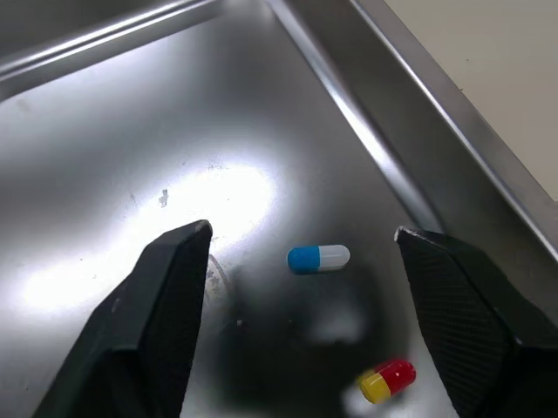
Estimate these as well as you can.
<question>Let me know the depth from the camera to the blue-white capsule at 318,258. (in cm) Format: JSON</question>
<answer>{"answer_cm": 12}</answer>
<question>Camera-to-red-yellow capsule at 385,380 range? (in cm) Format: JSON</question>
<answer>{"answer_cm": 10}</answer>
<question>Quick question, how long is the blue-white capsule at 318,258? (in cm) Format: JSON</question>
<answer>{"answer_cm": 2}</answer>
